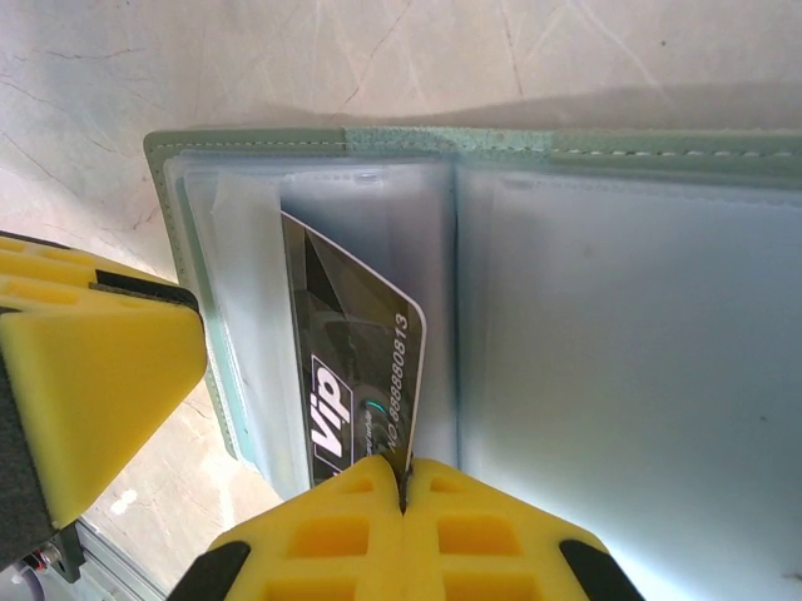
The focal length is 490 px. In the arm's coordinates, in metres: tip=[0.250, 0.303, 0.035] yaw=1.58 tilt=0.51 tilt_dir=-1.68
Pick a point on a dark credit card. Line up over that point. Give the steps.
Dark credit card: pixel (352, 339)
Spot straight below the gripper: (433, 446)
Gap right in the image ≈ -0.014 m
Gap up in the image ≈ 0.025 m
Image right, in the arm's axes = (cos(yaw), sin(yaw)) = (cos(1.58), sin(1.58)) = (-0.009, 1.000)
Image up, in the arm's axes = (-sin(yaw), cos(yaw)) = (-1.000, -0.009)
Move = gap right × image right + gap up × image up = -0.014 × (-0.009, 1.000) + 0.025 × (-1.000, -0.009) = (-0.025, -0.014) m
Goal = tip + move = (0.250, 0.303) + (-0.025, -0.014) = (0.225, 0.289) m
Length of the move = √((-0.025)² + (-0.014)²) = 0.029 m
Lined up before the move (within 0.02 m)? 0.029 ≥ 0.02, so no
